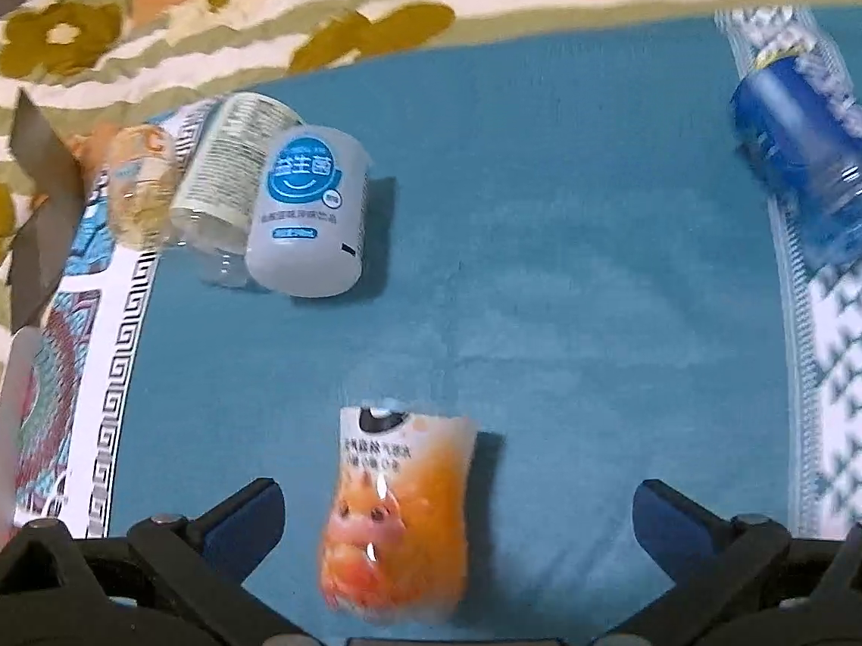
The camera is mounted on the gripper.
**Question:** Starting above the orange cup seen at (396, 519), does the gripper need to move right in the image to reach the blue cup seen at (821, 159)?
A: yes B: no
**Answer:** A

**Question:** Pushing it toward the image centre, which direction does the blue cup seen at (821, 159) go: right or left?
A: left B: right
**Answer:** A

